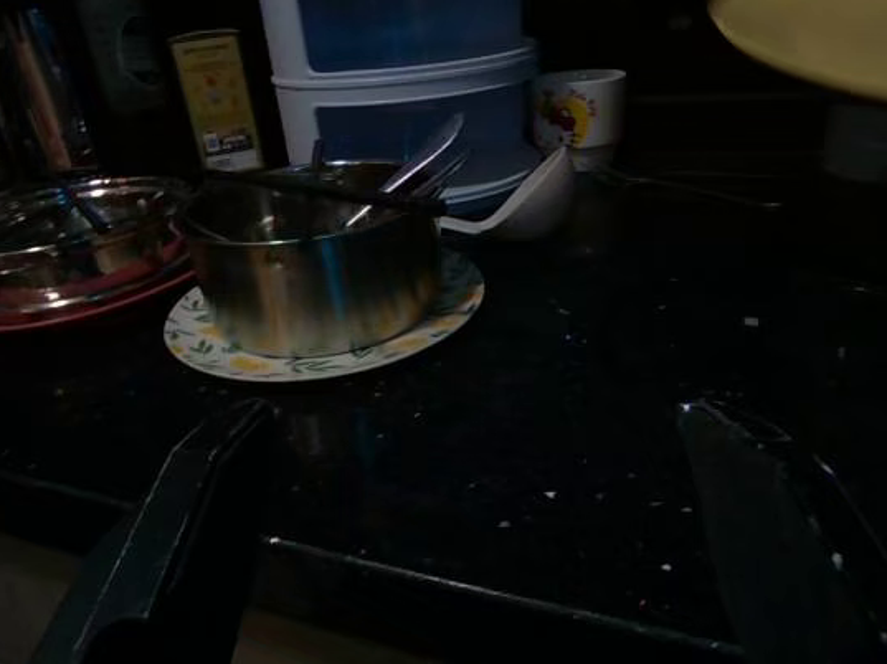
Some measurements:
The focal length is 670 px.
Prompt: Tell me how wide the steel pot seen at (x=298, y=284) is.
Response: 88 millimeters

Prompt: How long is the steel pot seen at (x=298, y=284) physically?
Response: 129 millimeters

Prompt: What's the straight distance from the spoon seen at (x=440, y=141) over to the patterned plate seen at (x=194, y=342)?
Response: 187 millimeters

